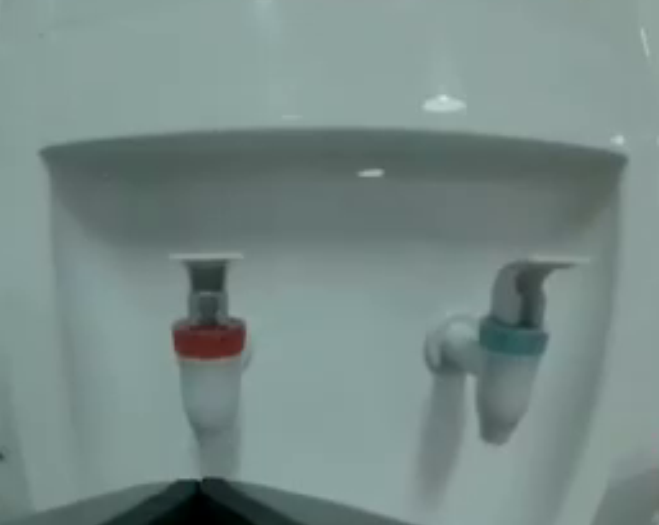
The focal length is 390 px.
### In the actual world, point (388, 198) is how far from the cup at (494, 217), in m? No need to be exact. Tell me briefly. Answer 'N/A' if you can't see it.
N/A

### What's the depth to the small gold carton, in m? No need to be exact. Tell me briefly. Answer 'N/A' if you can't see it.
N/A

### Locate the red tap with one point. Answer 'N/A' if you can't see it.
(208, 339)

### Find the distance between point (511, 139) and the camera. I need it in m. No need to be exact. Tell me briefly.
0.15 meters.

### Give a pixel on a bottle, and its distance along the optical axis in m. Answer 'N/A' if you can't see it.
N/A

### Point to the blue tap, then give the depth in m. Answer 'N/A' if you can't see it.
(508, 334), 0.13 meters

